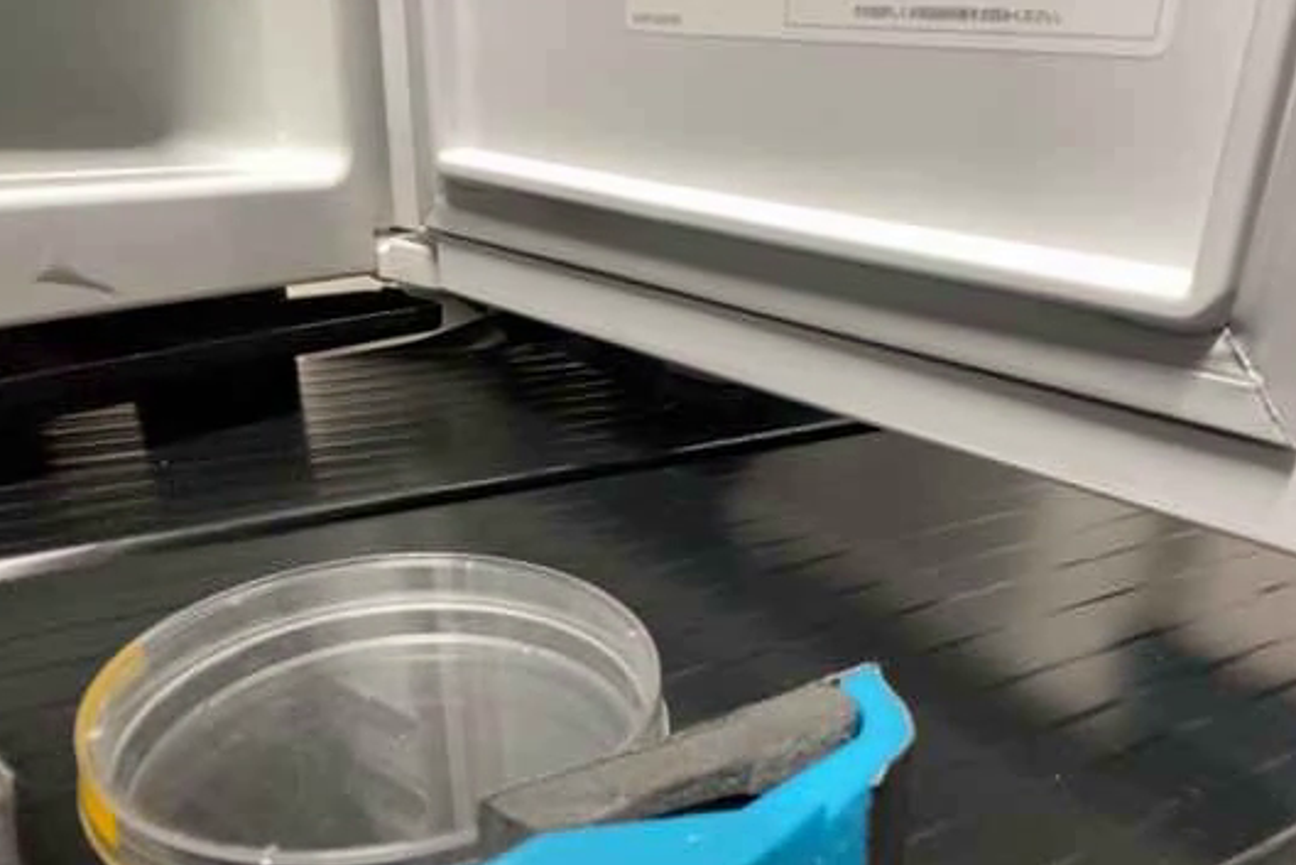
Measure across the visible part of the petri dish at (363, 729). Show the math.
Physical span ≈ 8.9 cm
Edge pixels: (77, 759), (663, 705)
Apparent span = √((663 − 77)² + (759 − 705)²) = 588 px
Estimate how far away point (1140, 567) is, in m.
0.30
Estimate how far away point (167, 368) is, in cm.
34.4
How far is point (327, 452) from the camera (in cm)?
34.8
